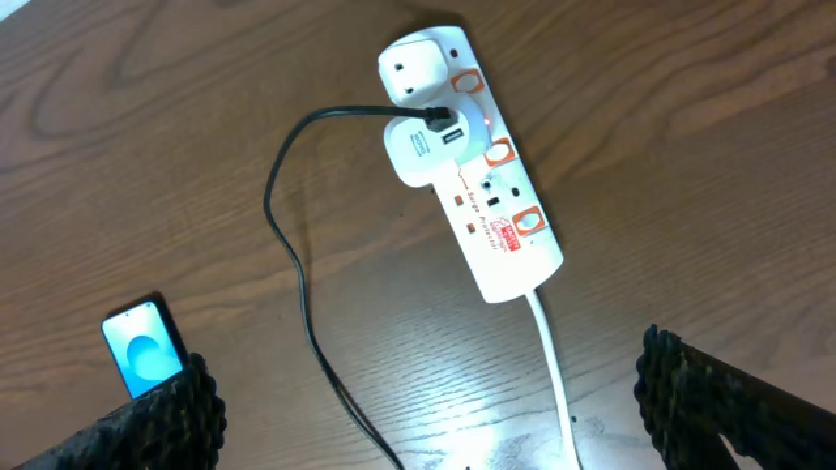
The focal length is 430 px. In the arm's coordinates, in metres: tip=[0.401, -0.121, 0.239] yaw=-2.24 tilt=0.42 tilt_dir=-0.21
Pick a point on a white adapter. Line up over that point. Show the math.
White adapter: at (460, 158)
Going straight down, the gripper lands at: (475, 264)
Error right in the image: about -0.008 m
Error up in the image: about 0.074 m
Image right, in the arm's axes = (cos(yaw), sin(yaw)) = (cos(-2.24), sin(-2.24)) = (-0.620, -0.784)
Image up, in the arm's axes = (-sin(yaw), cos(yaw)) = (0.784, -0.620)
Move = error right * image right + error up * image up = -0.008 * (-0.620, -0.784) + 0.074 * (0.784, -0.620) = (0.063, -0.040) m
Target = tip + move = (0.401, -0.121) + (0.063, -0.040) = (0.464, -0.161) m
Distance to move = sqrt(0.063^2 + (-0.040)^2) = 0.075 m
Lined up before the move (within 0.02 m)? 0.075 >= 0.02, so no
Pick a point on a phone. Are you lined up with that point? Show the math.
Phone: at (140, 333)
Going straight down, the gripper lands at: (475, 264)
Error right in the image: about -0.319 m
Error up in the image: about -0.079 m
Image right, in the arm's axes = (cos(yaw), sin(yaw)) = (cos(-2.24), sin(-2.24)) = (-0.620, -0.784)
Image up, in the arm's axes = (-sin(yaw), cos(yaw)) = (0.784, -0.620)
Move = error right * image right + error up * image up = -0.319 * (-0.620, -0.784) + (-0.079) * (0.784, -0.620) = (0.136, 0.299) m
Target = tip + move = (0.401, -0.121) + (0.136, 0.299) = (0.537, 0.178) m
Distance to move = sqrt(0.136^2 + 0.299^2) = 0.328 m
Lined up (within 0.02 m)? 0.328 >= 0.02, so no
